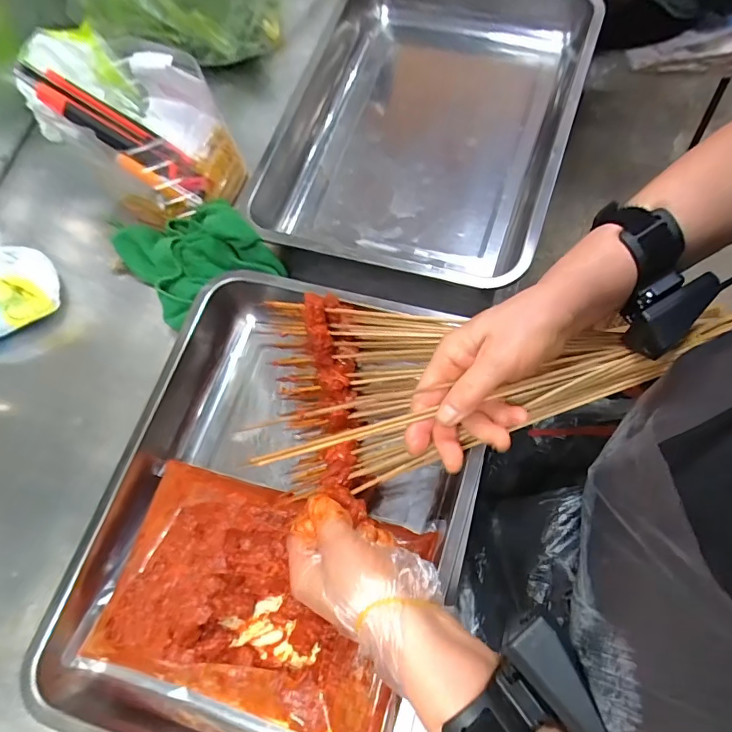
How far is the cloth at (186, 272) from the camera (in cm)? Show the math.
Endpoints: (140, 281), (250, 225)
Actual span ≈ 12.2 cm
Span in pixels = √((250 - 140)² + (281 - 225)²) = 123 px
Focal length ≈ 460 px
Depth = focal length × actual span / span in pixels = 460 × 12.2 / 123 = 45.6 cm
